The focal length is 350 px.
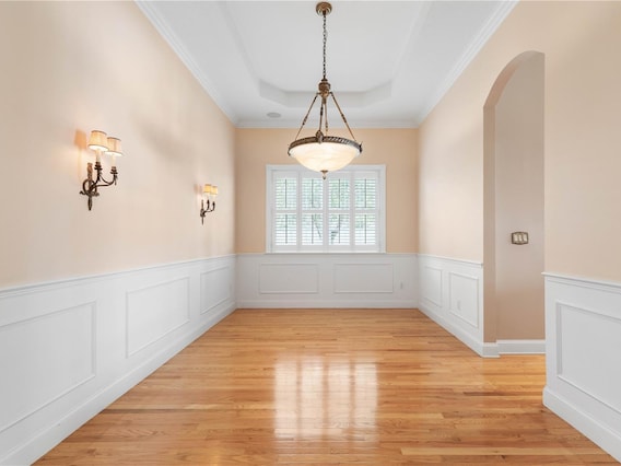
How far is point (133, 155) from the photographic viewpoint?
2869mm

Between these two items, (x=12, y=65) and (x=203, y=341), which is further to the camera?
(x=203, y=341)

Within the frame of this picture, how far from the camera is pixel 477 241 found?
366 centimetres

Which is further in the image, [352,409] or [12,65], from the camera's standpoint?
[352,409]

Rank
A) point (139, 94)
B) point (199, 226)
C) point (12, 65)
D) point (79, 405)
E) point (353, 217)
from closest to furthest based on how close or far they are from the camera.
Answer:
1. point (12, 65)
2. point (79, 405)
3. point (139, 94)
4. point (199, 226)
5. point (353, 217)

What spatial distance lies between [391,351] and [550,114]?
2.57 meters

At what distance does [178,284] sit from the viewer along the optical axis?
3738mm

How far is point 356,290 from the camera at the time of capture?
6028 millimetres

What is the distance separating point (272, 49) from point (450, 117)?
234cm

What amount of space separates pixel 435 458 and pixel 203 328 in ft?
10.8

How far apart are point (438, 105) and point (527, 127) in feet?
4.85

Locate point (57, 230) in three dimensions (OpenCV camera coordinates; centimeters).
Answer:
(-148, -2, 207)

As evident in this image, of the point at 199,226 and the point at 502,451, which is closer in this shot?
the point at 502,451

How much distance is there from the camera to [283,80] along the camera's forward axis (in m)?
4.86

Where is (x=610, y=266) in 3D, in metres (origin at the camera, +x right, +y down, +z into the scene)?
(1.68, 0.19, 1.95)

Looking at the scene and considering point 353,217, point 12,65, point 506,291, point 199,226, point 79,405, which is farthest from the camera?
point 353,217

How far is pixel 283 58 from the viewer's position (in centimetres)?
426

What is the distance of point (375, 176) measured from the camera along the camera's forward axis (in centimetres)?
614

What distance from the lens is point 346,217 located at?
6.18 m

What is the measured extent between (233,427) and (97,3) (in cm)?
297

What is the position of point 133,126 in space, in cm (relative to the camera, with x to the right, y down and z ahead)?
(-143, -87, 287)

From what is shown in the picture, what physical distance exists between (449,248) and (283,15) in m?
3.26

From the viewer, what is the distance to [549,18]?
2504 millimetres
